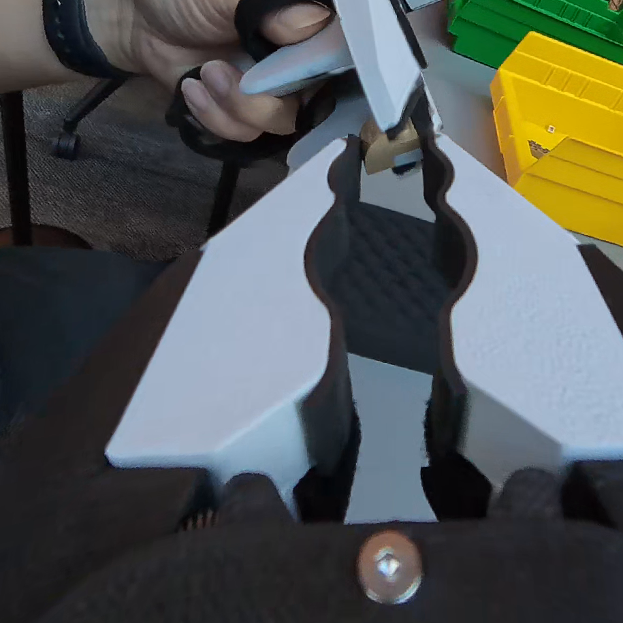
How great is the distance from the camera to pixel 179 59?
0.24 m

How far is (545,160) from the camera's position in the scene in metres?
0.42

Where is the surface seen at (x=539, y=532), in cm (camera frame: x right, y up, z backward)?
(2.2, -2.0, -5.6)

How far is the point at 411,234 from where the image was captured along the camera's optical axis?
0.41 metres

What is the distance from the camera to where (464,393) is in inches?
2.85

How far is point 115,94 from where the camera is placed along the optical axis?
1513mm

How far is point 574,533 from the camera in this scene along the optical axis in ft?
0.18

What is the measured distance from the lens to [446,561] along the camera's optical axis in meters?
0.06

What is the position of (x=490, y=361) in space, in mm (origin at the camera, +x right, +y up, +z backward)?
(25, -6, -75)

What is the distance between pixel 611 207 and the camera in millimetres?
454

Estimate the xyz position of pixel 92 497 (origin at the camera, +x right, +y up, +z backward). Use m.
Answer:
(-0.023, -0.018, -0.070)

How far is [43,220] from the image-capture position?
1.23m
